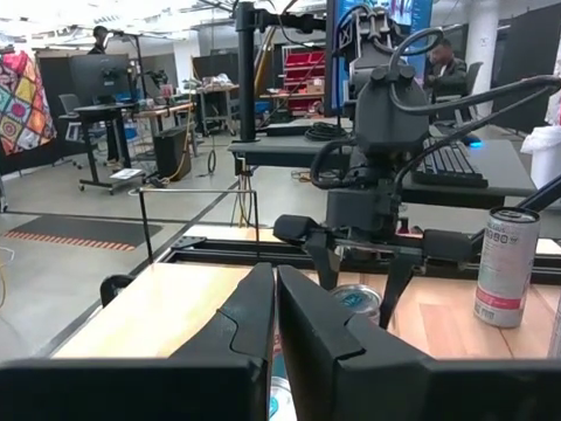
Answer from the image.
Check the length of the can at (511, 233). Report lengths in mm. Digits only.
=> 158
